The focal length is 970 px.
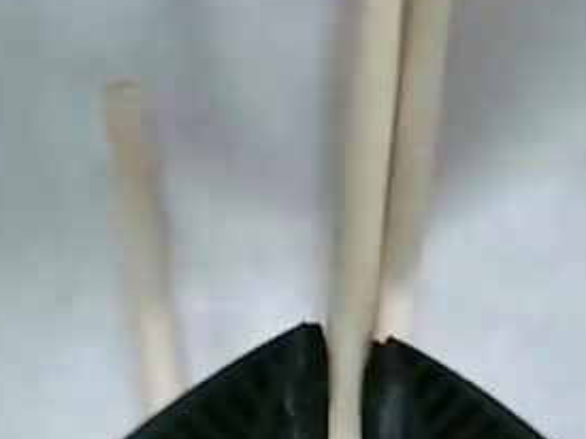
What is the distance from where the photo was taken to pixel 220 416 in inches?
4.52

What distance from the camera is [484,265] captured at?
14.8cm

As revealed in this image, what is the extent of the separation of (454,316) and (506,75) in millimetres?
38

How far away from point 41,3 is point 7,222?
3.2 cm

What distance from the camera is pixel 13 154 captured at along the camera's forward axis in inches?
5.62

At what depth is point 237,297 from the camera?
150 mm

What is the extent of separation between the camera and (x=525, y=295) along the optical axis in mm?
150

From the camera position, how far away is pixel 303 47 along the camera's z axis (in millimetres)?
139

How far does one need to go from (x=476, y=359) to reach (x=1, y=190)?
0.077 m

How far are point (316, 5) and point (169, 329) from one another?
5.4 cm

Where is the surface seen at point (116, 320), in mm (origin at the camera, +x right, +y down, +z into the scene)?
(-27, 16, 151)

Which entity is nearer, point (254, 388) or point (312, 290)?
point (254, 388)

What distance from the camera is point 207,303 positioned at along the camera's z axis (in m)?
0.150

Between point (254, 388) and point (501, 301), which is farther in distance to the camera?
point (501, 301)

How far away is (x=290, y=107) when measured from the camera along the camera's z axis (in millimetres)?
141

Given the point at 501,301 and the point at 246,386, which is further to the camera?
the point at 501,301

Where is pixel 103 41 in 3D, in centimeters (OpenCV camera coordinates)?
(-2.6, -2.5, 13.8)

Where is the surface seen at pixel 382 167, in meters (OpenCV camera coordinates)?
(0.013, -0.008, 0.139)

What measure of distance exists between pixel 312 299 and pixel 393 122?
0.031 metres

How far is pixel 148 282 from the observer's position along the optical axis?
0.488 feet
